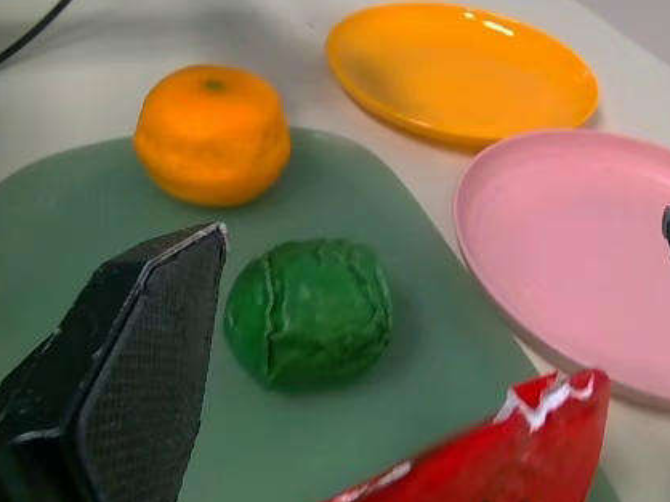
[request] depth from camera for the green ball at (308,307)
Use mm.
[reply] I'd estimate 221 millimetres.
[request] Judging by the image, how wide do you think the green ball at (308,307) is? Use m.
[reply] 0.060 metres, roughly.
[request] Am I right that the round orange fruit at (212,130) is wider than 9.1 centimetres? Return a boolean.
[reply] False
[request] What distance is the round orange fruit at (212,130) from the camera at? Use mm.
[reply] Its depth is about 283 millimetres.
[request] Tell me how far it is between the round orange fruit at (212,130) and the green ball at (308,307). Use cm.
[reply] Straight line: 10.6 centimetres.
